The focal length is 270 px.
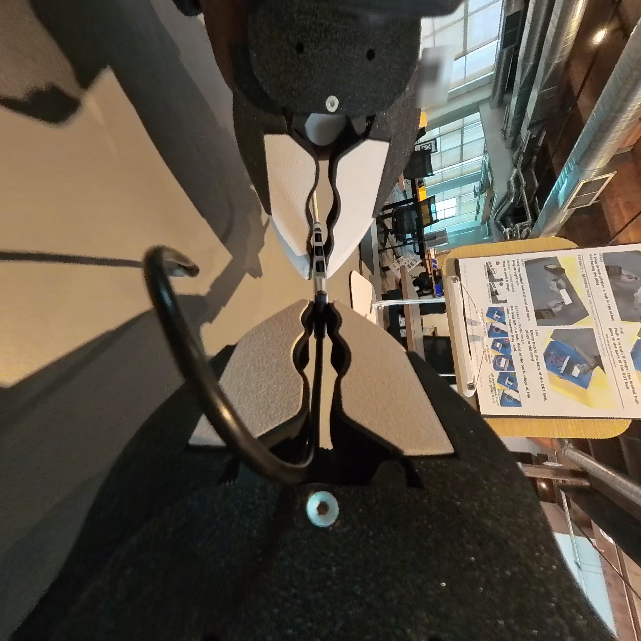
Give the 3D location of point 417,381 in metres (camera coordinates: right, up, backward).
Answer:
(0.030, -0.019, -0.084)

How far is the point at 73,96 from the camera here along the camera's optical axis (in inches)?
4.71

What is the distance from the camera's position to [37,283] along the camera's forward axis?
101 millimetres

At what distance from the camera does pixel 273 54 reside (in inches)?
4.42

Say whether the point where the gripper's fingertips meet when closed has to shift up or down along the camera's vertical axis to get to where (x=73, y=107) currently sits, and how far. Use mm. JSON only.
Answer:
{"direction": "up", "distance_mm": 86}

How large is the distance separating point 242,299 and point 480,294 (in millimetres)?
452

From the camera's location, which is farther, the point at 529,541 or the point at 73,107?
the point at 73,107

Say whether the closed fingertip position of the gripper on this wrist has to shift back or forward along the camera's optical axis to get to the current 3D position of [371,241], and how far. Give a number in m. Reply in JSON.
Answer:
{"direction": "forward", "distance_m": 0.491}

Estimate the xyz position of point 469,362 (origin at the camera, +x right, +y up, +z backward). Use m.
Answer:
(0.249, -0.070, -0.449)

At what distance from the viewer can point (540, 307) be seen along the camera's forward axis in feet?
1.525

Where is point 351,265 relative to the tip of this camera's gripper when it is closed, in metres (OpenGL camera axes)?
(0.054, 0.088, -0.327)

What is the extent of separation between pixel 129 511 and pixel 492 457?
79mm

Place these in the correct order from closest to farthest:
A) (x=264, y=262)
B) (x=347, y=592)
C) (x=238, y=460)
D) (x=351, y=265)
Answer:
(x=347, y=592), (x=238, y=460), (x=264, y=262), (x=351, y=265)

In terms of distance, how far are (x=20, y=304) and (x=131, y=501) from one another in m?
0.093

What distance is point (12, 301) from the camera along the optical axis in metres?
0.095

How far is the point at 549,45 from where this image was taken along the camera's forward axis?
4.072 meters

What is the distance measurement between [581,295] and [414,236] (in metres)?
4.299

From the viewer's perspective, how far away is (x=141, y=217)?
0.141 metres

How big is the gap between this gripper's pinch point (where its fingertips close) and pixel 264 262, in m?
0.113

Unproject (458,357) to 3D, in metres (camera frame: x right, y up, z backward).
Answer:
(0.237, -0.064, -0.461)

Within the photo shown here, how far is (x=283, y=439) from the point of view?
0.069 m

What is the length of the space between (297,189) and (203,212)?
0.235 feet

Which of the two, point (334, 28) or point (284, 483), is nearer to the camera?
point (284, 483)

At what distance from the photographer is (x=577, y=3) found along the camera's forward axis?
11.474ft

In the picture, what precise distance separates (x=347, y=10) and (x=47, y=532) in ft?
0.738

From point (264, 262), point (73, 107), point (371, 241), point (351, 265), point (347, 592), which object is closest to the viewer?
point (347, 592)

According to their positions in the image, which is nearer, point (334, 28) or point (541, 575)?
point (541, 575)
